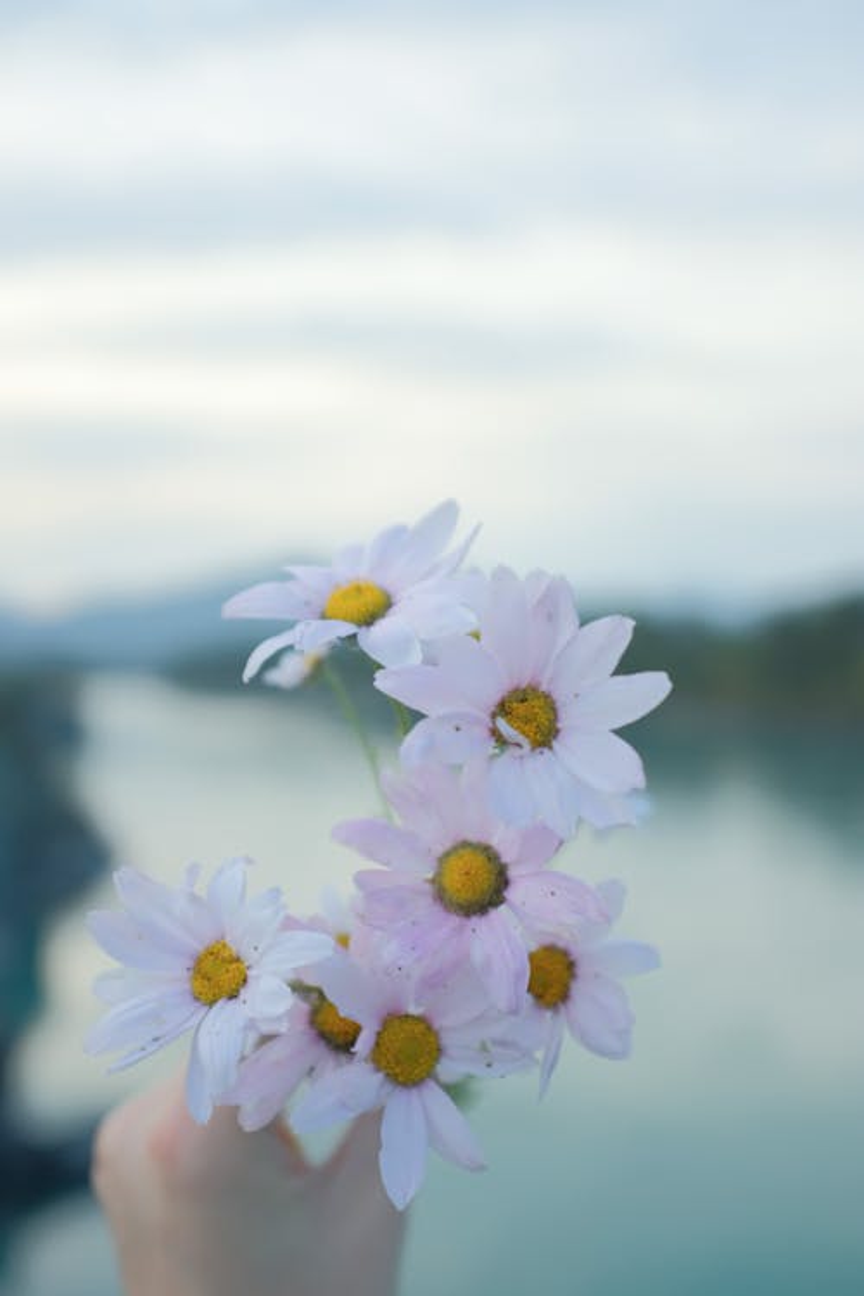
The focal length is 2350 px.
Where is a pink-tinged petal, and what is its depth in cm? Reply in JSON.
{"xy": [403, 1146], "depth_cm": 48.7}
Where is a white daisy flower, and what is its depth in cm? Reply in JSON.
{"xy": [534, 707], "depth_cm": 47.4}
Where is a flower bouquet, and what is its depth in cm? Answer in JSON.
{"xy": [434, 859], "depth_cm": 47.3}
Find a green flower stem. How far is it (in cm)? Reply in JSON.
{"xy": [356, 728], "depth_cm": 55.7}
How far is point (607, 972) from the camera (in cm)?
52.5
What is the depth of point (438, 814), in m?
0.47
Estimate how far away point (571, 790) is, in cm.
46.2
